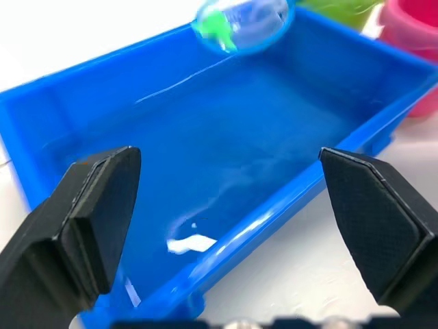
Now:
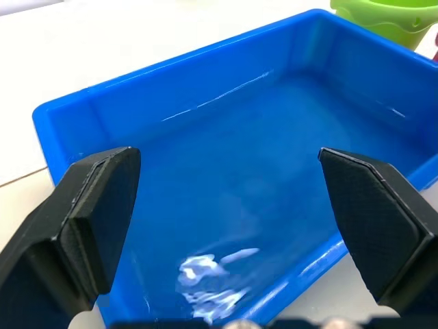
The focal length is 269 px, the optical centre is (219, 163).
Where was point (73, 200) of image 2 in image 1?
on the gripper
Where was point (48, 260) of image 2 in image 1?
on the gripper
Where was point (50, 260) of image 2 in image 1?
on the gripper
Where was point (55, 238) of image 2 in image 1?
on the gripper
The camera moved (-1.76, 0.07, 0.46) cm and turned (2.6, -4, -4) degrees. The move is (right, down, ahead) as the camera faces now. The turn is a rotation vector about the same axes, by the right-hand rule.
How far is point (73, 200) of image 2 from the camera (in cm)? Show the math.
In image 1: it moves with the camera, so can't triangulate
Depth ≈ 6.0 cm
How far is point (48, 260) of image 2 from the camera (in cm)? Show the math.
In image 1: it moves with the camera, so can't triangulate
Depth ≈ 5.5 cm
